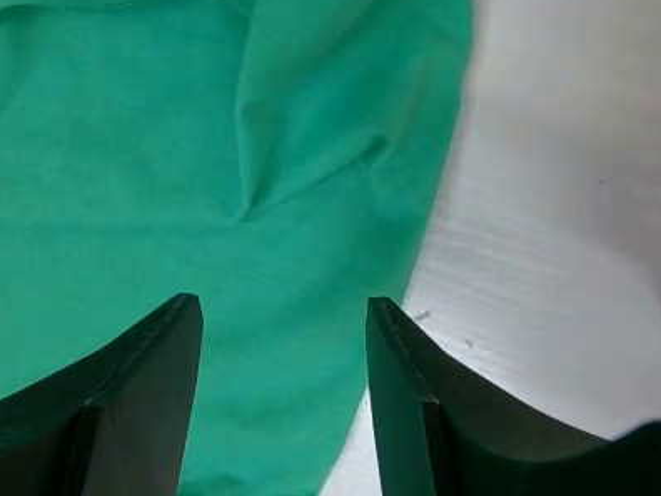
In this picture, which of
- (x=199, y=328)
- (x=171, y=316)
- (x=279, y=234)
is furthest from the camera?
(x=279, y=234)

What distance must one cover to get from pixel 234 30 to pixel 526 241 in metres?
0.124

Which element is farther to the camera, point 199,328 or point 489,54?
point 489,54

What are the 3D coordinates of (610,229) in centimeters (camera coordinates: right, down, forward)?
(9.8, -0.7, 23.2)

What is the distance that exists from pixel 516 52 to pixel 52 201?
166mm

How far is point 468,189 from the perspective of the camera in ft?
0.749

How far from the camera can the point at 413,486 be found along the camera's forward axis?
0.288ft

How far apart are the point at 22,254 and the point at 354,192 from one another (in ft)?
0.416

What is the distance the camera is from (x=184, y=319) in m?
0.131

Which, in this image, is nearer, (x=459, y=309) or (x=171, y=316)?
(x=171, y=316)

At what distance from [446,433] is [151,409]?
51 millimetres

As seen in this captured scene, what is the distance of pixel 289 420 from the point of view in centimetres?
25.9

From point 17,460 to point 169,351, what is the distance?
5.9cm

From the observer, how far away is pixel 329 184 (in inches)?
8.79

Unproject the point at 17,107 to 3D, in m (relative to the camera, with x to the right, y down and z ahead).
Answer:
(-0.107, -0.048, 0.218)

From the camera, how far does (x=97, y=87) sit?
216mm

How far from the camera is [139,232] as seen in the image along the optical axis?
0.771 ft

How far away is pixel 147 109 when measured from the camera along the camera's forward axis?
217 millimetres

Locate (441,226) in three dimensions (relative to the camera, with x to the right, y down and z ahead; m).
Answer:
(0.039, -0.008, 0.234)

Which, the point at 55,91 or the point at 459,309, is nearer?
the point at 55,91

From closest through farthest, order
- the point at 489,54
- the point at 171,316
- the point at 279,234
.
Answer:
the point at 171,316, the point at 489,54, the point at 279,234

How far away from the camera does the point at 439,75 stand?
0.202 meters

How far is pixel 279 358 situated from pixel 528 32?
144mm
